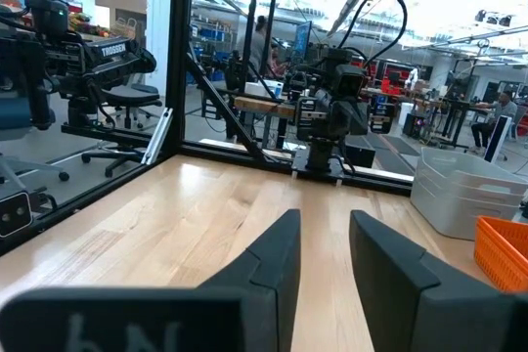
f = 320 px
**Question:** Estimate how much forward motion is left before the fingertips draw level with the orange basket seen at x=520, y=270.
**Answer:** 0.250 m along the approach axis.

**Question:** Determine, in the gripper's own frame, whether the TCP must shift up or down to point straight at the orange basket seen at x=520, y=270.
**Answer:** Shift down.

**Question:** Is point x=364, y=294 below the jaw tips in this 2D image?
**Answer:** Yes.

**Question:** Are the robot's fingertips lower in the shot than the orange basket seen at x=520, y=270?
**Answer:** No.

